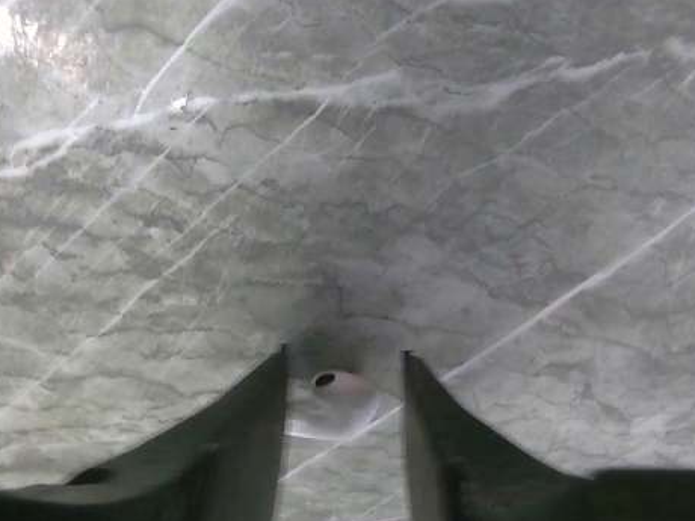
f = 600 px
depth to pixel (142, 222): 127 mm
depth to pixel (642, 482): 33 mm
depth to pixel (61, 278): 132 mm
